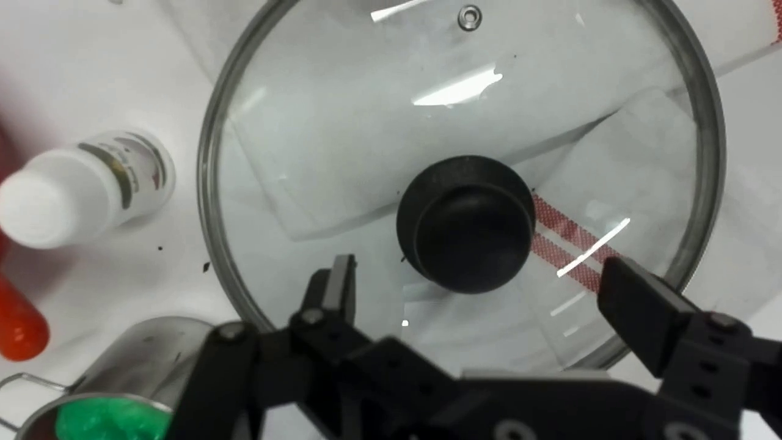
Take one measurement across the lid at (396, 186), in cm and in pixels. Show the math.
True size ~ 25.7 cm
Endpoints: (200, 186), (721, 186)
Apparent size = 721 - 200 = 521 px
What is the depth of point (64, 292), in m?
0.247
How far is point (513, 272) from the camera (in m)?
0.177
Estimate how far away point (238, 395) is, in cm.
8.8
